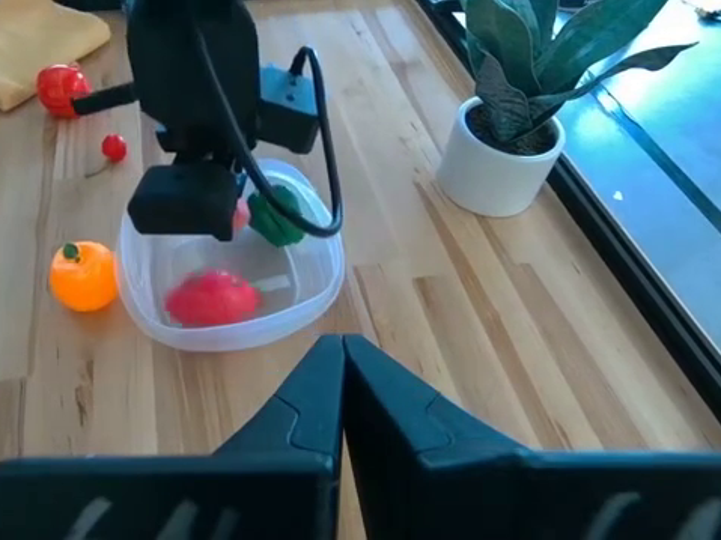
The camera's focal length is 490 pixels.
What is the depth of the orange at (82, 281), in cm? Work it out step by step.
True size ≈ 5.4 cm
Endpoints: (82, 241), (82, 310)
Size in the image = 310 - 241 = 69 px
Depth = focal length * true size / size in the image = 490 * 5.4 / 69 = 38.3 cm
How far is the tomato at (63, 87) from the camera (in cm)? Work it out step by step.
True size ≈ 5.4 cm
Endpoints: (63, 65), (63, 118)
Size in the image = 118 - 65 = 53 px
Depth = focal length * true size / size in the image = 490 * 5.4 / 53 = 49.9 cm
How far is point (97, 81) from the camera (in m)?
0.58
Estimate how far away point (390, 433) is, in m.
0.07
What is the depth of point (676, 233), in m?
1.49
